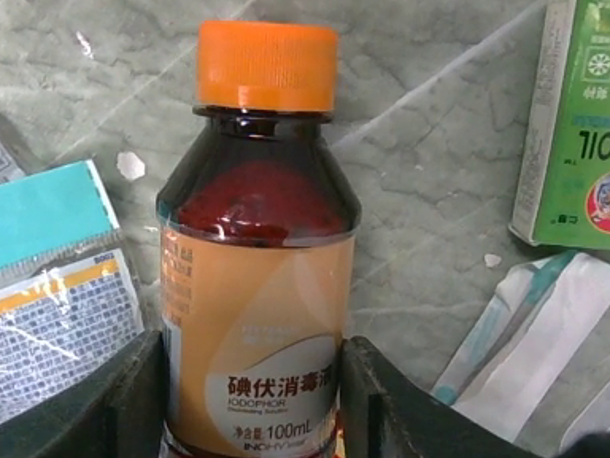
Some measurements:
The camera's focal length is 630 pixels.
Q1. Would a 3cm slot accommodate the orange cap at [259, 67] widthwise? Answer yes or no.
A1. Yes

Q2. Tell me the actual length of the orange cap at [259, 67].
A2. I'd say 2.7cm.

